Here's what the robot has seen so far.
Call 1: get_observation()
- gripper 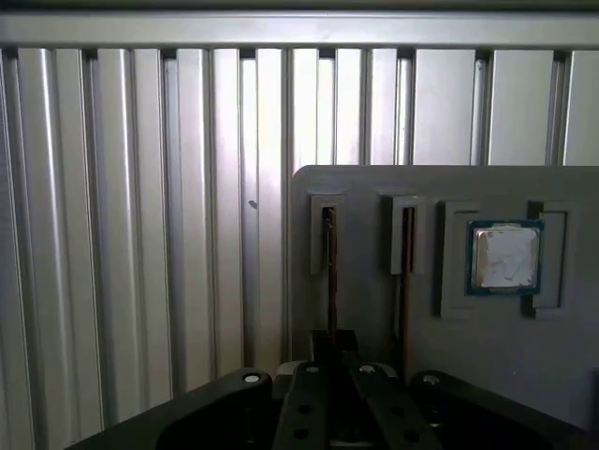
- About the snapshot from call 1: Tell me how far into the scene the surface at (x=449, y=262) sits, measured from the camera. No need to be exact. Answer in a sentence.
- The camera is separated from the surface at (x=449, y=262) by 178 mm.
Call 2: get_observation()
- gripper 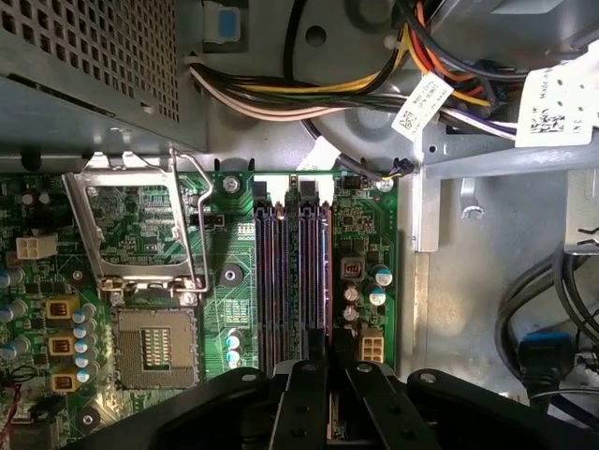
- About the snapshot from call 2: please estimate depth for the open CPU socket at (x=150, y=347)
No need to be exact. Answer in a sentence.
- The open CPU socket at (x=150, y=347) has a depth from the camera of 182 mm.
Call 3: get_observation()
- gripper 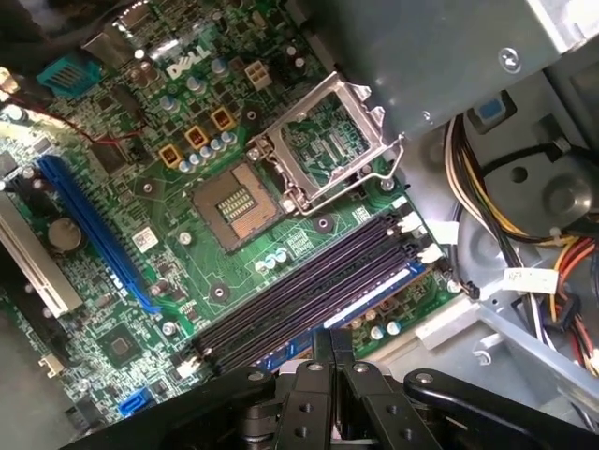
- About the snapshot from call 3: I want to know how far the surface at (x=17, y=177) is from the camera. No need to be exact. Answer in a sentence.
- From the lens, the surface at (x=17, y=177) is about 210 mm away.
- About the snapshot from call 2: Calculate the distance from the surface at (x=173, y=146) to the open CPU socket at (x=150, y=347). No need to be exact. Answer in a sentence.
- The surface at (x=173, y=146) and the open CPU socket at (x=150, y=347) sit about 102 mm from each other.
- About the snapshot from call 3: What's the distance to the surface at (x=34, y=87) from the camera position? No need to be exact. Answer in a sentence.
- The estimated depth of the surface at (x=34, y=87) from the camera is 200 mm.
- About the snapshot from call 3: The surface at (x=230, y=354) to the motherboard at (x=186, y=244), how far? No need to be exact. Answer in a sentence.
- distance from the surface at (x=230, y=354) to the motherboard at (x=186, y=244) is roughly 70 mm
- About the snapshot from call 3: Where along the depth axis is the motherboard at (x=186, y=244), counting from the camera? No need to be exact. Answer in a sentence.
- Along the camera's viewing axis, the motherboard at (x=186, y=244) is 221 mm out.
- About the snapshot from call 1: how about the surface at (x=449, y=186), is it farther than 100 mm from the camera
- Yes
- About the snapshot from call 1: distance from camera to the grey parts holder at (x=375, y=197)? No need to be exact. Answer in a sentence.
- Looking through the camera, the grey parts holder at (x=375, y=197) is about 182 mm away.
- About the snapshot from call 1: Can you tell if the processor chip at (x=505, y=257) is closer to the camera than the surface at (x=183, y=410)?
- No
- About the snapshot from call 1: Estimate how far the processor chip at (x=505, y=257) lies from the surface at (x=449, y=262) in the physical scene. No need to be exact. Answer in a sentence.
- The vector from the surface at (x=449, y=262) to the processor chip at (x=505, y=257) has a length of 27 mm.
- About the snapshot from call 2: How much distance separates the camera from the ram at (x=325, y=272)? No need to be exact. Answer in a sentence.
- The distance between the lens and the ram at (x=325, y=272) is 167 mm.
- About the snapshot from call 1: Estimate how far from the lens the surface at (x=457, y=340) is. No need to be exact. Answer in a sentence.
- The surface at (x=457, y=340) lies at roughly 192 mm from the camera.
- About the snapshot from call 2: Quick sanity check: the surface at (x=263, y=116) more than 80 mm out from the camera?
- Yes
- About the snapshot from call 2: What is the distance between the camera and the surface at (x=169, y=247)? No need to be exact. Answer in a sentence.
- Measured from the camera, the surface at (x=169, y=247) is 177 mm away.
